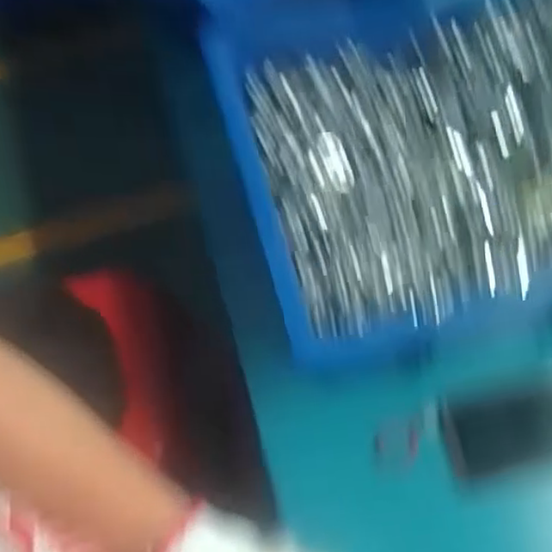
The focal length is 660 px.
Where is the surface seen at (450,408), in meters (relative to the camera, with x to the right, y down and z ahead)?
(0.153, 0.115, 0.549)

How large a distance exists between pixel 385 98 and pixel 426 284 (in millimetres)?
208

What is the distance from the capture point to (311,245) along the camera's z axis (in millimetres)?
546

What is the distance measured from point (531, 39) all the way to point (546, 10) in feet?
0.08

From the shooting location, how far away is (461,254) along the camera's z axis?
0.52 meters

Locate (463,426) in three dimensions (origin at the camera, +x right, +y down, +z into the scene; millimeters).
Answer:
(164, 130, 548)

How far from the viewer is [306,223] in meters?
0.56

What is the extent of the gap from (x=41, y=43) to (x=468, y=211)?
5.750ft

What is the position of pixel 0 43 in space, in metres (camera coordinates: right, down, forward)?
(-0.709, -0.590, 2.051)

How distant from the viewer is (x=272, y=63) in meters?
0.65

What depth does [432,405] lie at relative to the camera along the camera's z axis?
0.55m

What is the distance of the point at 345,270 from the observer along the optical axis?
53.1 centimetres

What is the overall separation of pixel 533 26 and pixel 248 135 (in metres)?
0.27

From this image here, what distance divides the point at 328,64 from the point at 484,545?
1.880 ft

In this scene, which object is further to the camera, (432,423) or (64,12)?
(64,12)

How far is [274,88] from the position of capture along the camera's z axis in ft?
2.08

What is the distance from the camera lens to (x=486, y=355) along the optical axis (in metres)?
0.53

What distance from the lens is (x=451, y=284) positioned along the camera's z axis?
516mm

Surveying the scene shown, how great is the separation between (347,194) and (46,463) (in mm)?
353
